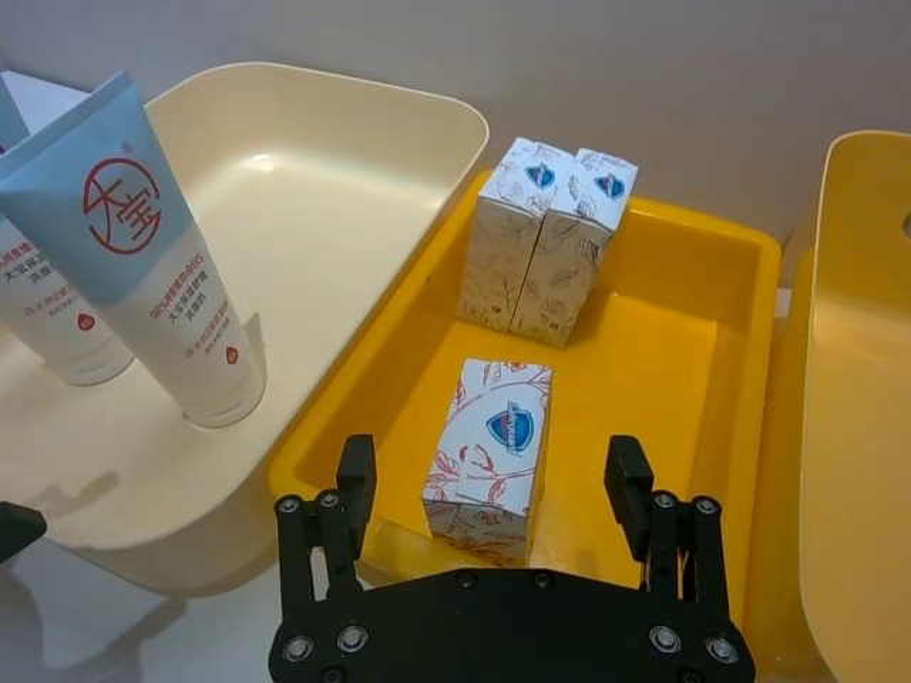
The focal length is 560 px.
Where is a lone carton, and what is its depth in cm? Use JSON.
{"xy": [491, 441], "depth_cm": 19.2}
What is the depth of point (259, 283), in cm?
39.3
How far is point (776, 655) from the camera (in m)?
0.162
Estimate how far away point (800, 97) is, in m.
0.303
